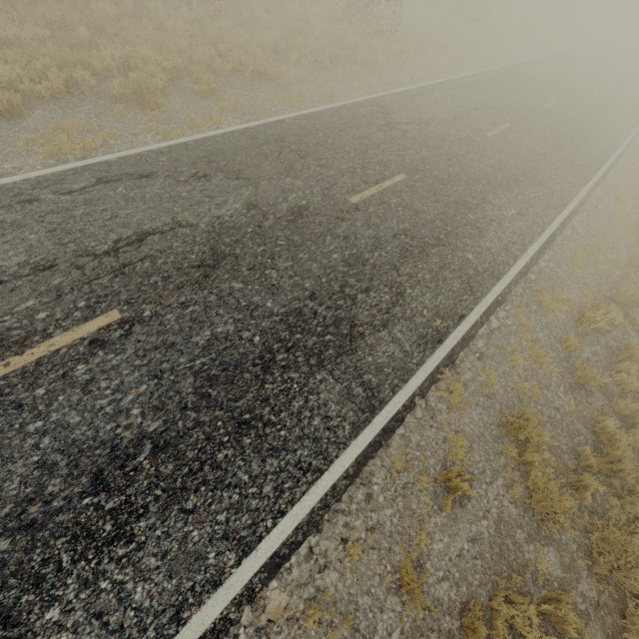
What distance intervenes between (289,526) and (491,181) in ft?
33.2

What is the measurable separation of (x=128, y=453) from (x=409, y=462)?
359 cm

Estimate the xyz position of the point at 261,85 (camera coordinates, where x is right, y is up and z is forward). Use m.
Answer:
(-1.83, 7.33, 10.00)

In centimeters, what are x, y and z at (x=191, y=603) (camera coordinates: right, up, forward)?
(-129, -285, 321)

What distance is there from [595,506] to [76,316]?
8.18m

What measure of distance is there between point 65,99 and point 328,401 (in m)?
9.20

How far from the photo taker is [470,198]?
8.56m

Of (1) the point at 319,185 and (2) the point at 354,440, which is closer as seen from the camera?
(2) the point at 354,440

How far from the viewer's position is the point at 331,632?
3350 millimetres

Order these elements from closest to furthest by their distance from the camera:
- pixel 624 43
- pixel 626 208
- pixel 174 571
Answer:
1. pixel 174 571
2. pixel 626 208
3. pixel 624 43

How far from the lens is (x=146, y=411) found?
13.1 feet

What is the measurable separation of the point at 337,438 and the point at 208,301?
9.36 feet

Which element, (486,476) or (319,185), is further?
(319,185)

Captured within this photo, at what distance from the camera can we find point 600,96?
17609 mm

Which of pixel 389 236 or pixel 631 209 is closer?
pixel 389 236

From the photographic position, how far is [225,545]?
351 cm

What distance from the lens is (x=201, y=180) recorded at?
6.59 metres

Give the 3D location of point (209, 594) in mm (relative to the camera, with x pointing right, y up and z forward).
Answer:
(-1132, -2823, 3279)

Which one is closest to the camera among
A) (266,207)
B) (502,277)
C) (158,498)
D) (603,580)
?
(158,498)

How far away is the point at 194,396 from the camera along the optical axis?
13.8 feet

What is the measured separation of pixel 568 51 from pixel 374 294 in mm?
30513

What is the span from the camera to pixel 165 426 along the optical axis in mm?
3947

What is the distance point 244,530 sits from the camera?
3621 mm
